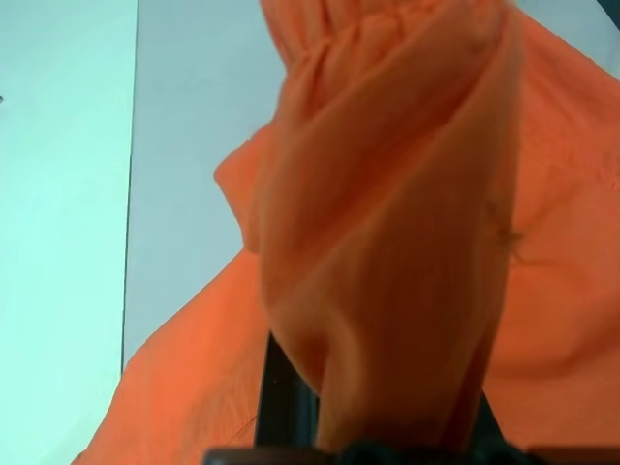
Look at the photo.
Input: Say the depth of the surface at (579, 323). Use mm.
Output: 153mm.
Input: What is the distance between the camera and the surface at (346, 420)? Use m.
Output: 0.070m.
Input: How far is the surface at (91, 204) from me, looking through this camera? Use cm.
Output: 30.7cm.
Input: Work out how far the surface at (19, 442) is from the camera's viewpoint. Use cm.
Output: 24.8cm.
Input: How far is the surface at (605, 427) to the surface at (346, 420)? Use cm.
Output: 12.6cm.
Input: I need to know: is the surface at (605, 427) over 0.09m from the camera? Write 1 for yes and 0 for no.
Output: 1
